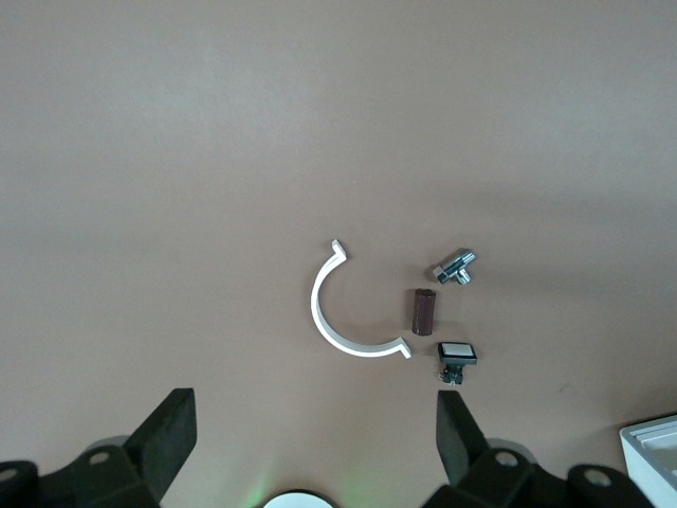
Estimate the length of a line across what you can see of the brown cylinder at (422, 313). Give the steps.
Real span ≈ 6.4 cm
Opposite edges: (421, 335), (425, 289)
Apparent span = √((425 - 421)² + (335 - 289)²) = 46 px
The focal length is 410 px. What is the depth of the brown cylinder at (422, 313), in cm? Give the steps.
Distance from the camera = focal length · real span / apparent span = 410 · 6.4 / 46 = 57.0 cm
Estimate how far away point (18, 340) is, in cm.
64.4
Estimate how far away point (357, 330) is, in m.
0.609
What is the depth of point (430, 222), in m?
0.559
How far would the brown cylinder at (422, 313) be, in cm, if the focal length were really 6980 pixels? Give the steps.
Distance from the camera = focal length · real span / apparent span = 6980 · 6.4 / 46 = 971.1 cm
